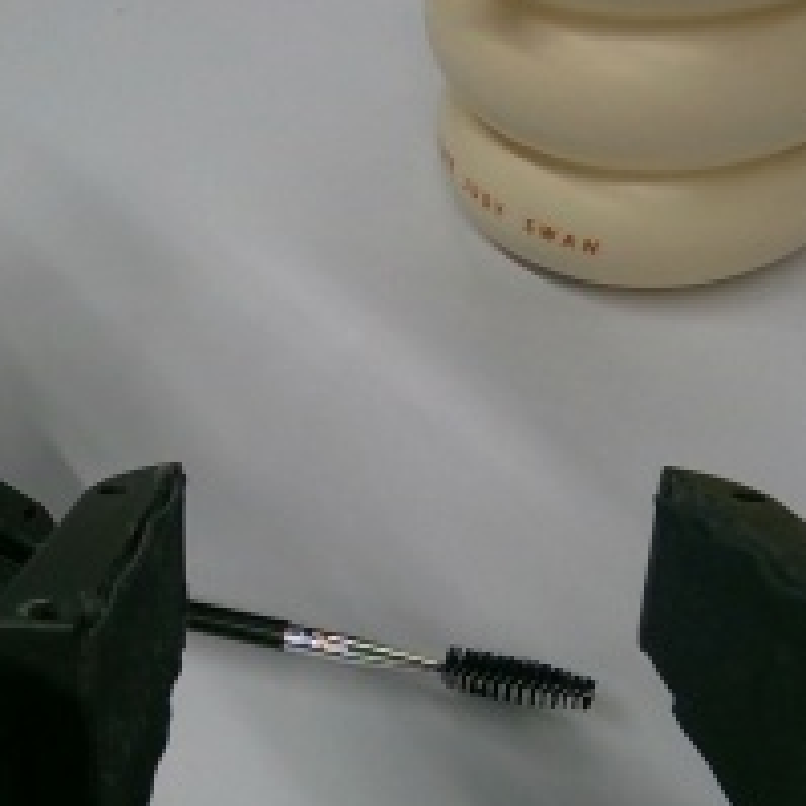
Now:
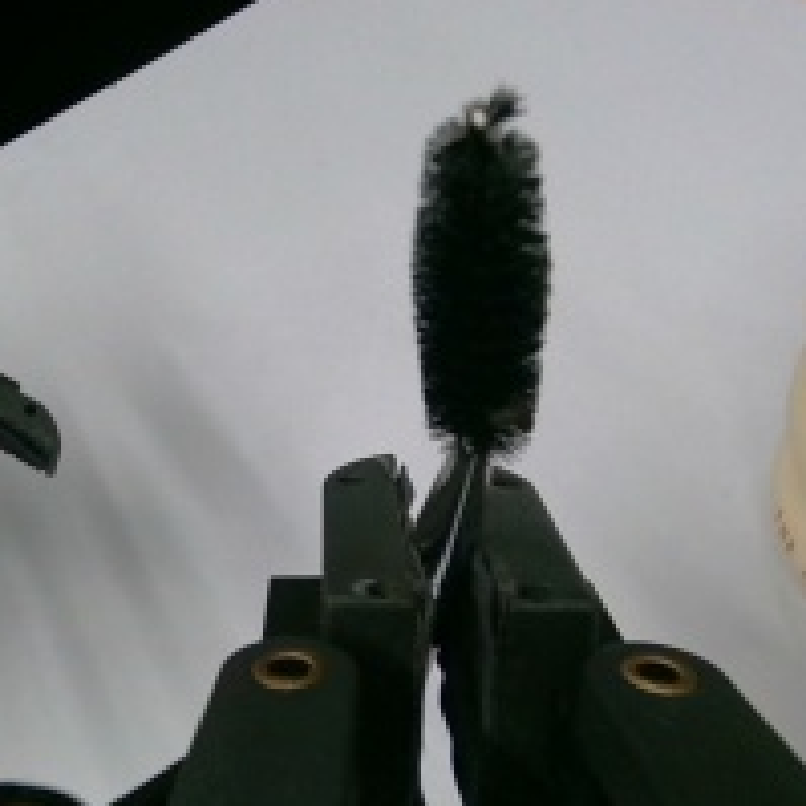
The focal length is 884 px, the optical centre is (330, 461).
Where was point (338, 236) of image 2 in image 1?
[21, 13]
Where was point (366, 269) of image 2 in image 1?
[50, 37]
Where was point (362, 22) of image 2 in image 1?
out of view
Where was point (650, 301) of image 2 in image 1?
[334, 22]
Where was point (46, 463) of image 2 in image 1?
moved
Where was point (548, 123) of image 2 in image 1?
out of view
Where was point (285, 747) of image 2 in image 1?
on the gripper
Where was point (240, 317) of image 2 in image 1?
out of view
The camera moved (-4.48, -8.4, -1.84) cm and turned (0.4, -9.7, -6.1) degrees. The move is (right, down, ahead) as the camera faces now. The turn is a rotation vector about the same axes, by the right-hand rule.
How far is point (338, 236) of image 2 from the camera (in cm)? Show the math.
Match in image 1: (21, 13)
Lens distortion: small
With the camera's turn undone = (21, 13) rotated by (-0.4, 9.7, 6.1) degrees = (228, 16)
Parallax in y = 16 - 236 = -220 px
Pixels from centre = 16 - 461 = -445 px
Depth = (focal length * move down - pixels from centre * move ahead) / parallax = (884 * (-8.4) - (-445) * (-1.84)) / (-220) = (-7425.6 - 818.8) / (-220) = -8244.4 / (-220) = 37.5 cm
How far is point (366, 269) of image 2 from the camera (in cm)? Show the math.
Match in image 1: (50, 37)
Lens distortion: small
With the camera's turn undone = (50, 37) rotated by (-0.4, 9.7, 6.1) degrees = (252, 40)
Parallax in y = 40 - 269 = -229 px
Pixels from centre = 40 - 461 = -421 px
Depth = (focal length * move down - pixels from centre * move ahead) / parallax = (884 * (-8.4) - (-421) * (-1.84)) / (-229) = (-7425.6 - 774.64) / (-229) = -8200.24 / (-229) = 35.8 cm
